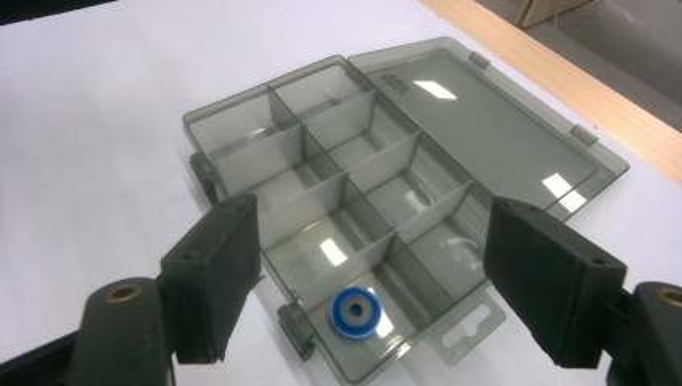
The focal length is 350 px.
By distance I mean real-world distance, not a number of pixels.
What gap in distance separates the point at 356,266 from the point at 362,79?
0.145 meters

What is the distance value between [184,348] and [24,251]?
0.226 m

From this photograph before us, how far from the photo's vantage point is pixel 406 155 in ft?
0.807

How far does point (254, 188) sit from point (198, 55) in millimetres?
168

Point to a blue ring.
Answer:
(357, 311)

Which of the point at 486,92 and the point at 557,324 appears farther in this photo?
the point at 486,92

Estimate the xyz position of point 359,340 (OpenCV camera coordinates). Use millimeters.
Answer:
(11, 84, 198)

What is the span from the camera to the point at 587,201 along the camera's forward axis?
246 millimetres

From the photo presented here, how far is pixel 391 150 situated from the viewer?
0.743 feet

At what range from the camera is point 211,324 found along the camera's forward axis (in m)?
0.067

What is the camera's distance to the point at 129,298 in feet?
0.202

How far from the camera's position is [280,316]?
0.176m

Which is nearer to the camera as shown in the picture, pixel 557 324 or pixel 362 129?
pixel 557 324

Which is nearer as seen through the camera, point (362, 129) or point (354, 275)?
point (354, 275)

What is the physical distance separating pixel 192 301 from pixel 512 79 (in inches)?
13.81

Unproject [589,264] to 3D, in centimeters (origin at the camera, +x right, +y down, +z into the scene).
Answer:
(4.6, 1.3, 6.5)

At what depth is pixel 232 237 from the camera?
79 millimetres

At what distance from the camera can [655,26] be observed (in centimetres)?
158.1
